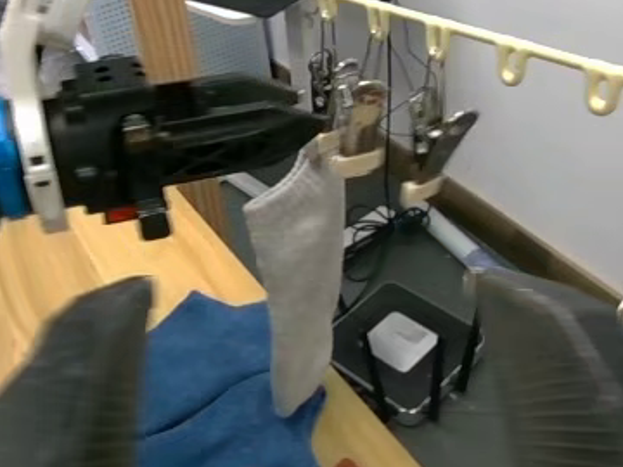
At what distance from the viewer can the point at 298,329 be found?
1.265 feet

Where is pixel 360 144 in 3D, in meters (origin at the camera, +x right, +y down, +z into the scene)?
(0.021, -0.039, 0.304)

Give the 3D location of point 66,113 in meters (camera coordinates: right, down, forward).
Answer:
(-0.092, -0.045, 0.248)

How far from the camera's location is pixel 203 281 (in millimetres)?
532

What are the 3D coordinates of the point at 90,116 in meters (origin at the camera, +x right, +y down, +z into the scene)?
(-0.083, -0.044, 0.251)

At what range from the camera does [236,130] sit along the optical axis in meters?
0.27

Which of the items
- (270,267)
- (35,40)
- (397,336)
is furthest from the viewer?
(397,336)

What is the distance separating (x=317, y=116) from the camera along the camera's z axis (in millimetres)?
288

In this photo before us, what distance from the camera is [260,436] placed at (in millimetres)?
409

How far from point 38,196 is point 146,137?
0.05 metres

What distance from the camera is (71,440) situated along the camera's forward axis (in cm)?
6.3

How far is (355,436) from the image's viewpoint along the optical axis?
0.41m

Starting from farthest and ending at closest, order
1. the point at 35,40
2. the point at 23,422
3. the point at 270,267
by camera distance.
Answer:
1. the point at 270,267
2. the point at 35,40
3. the point at 23,422

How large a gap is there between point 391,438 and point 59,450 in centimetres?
37.3

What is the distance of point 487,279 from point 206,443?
33.7cm

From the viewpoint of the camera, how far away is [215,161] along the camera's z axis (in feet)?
0.89

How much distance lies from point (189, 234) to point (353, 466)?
10.42 inches

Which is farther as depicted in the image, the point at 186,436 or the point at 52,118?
the point at 186,436

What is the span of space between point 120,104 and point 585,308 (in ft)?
0.69

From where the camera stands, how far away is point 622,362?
74mm

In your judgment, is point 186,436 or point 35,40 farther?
point 186,436

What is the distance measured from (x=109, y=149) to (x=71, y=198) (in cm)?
2.5
